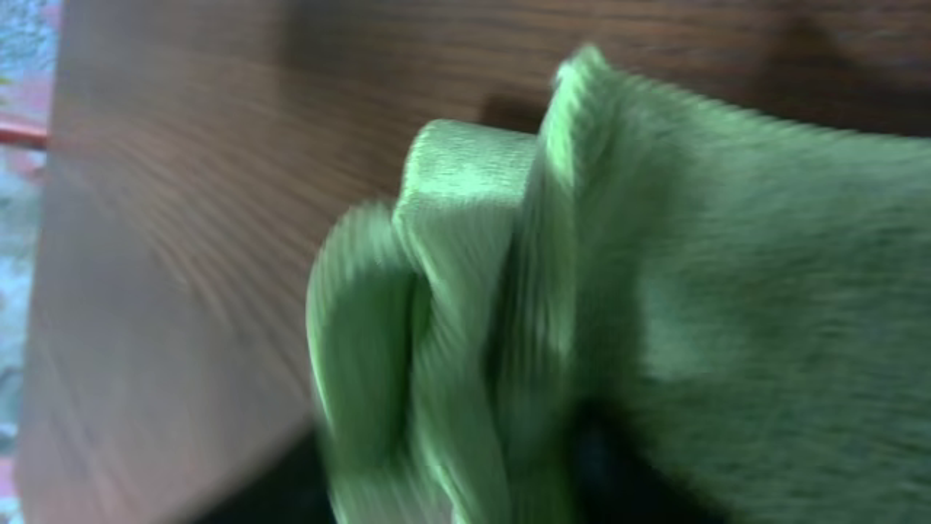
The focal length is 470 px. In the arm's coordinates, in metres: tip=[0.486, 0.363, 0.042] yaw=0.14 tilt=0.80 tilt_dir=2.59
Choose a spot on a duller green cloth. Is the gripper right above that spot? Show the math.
Duller green cloth: at (661, 259)
Where the gripper would land: (460, 433)
Gap right in the image ≈ 0.030 m
Gap up in the image ≈ 0.036 m
Image right, in the arm's axes = (cos(yaw), sin(yaw)) = (cos(0.14), sin(0.14)) = (0.990, 0.140)
Image up, in the arm's axes = (-sin(yaw), cos(yaw)) = (-0.140, 0.990)
Move = gap right × image right + gap up × image up = 0.030 × (0.990, 0.140) + 0.036 × (-0.140, 0.990) = (0.025, 0.040) m
New position = tip + move = (0.486, 0.363) + (0.025, 0.040) = (0.511, 0.403) m
Length of the move = √(0.025² + 0.040²) = 0.047 m
Lined up (within 0.02 m)? 0.047 ≥ 0.02, so no
